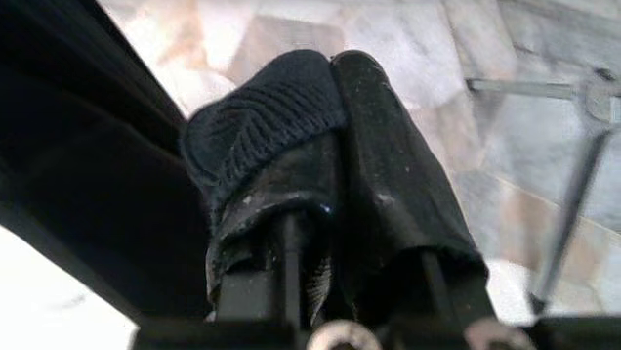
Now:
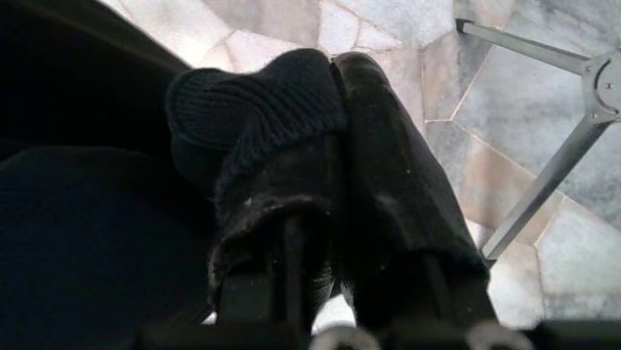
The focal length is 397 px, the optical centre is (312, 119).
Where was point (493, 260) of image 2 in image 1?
[545, 301]
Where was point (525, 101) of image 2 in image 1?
[547, 143]
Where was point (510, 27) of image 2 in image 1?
[518, 80]
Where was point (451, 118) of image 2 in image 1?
[478, 167]
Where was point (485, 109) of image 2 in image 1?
[509, 155]
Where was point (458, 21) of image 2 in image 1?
[468, 80]
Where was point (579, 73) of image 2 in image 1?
[569, 97]
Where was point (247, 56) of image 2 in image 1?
hidden
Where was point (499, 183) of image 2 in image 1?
[537, 223]
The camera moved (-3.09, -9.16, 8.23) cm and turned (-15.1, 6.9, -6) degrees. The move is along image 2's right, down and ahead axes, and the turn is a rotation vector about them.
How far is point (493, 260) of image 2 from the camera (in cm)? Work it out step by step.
In image 1: (545, 301)
Lens distortion: small
Without the rotation = (545, 301) rotated by (15.1, -6.9, 6) degrees = (457, 197)
Disparity in y = 197 − 260 = -63 px
Pixels from centre = 197 − 119 = 78 px
Depth = (focal length × move down − pixels from centre × move ahead) ÷ disparity = (397 × (-9.16) − 78 × 8.23) ÷ (-63) = (-3636.52 − 641.94) ÷ (-63) = -4278.46 ÷ (-63) = 67.9 cm
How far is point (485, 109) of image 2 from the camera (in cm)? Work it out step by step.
In image 1: (509, 155)
Lens distortion: small
Without the rotation = (509, 155) rotated by (15.1, -6.9, 6) degrees = (454, 68)
Disparity in y = 68 − 109 = -41 px
Pixels from centre = 68 − 119 = -51 px
Depth = (focal length × move down − pixels from centre × move ahead) ÷ disparity = (397 × (-9.16) − (-51) × 8.23) ÷ (-41) = (-3636.52 − (-419.73)) ÷ (-41) = -3216.79 ÷ (-41) = 78.5 cm
